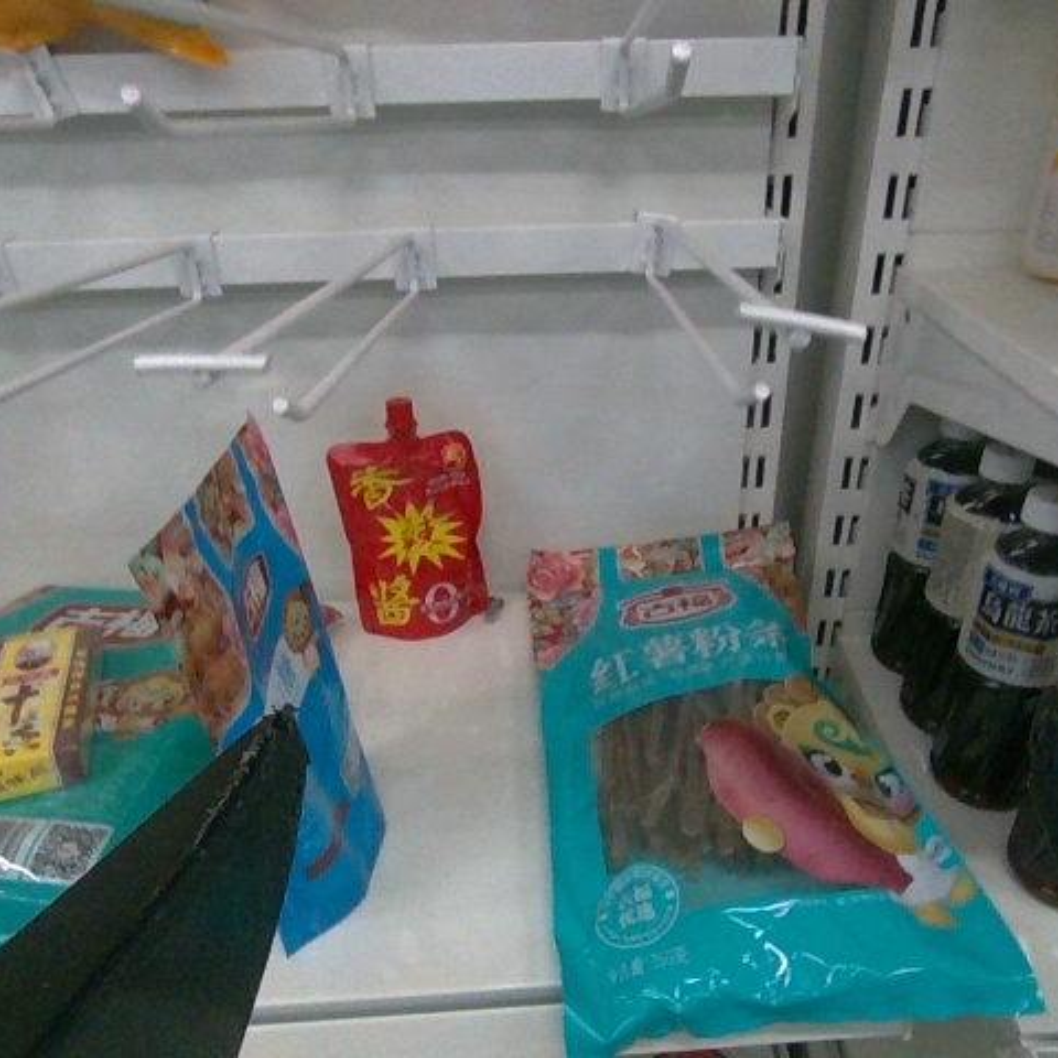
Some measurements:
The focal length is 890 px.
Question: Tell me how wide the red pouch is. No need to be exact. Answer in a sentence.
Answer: Measured across, the red pouch comes to 9 cm.

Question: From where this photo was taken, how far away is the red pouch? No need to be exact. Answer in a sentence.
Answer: The z-distance from the camera to the red pouch is 61 cm.

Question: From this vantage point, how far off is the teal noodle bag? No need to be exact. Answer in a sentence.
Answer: The camera sees the teal noodle bag at a depth of 44 cm.

